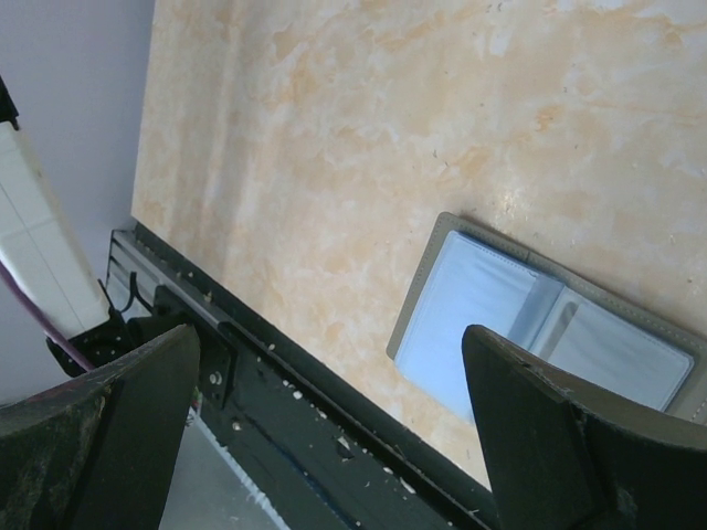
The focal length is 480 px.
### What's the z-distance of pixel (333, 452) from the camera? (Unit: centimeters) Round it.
I'd estimate 37 centimeters.

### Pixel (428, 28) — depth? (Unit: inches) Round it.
The depth is 12 inches.

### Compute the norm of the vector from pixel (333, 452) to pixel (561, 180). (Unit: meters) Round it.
~0.26 meters

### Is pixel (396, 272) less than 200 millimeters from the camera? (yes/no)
No

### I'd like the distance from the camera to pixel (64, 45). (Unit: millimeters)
I'd say 619 millimeters.

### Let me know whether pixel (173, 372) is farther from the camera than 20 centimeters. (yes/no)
No

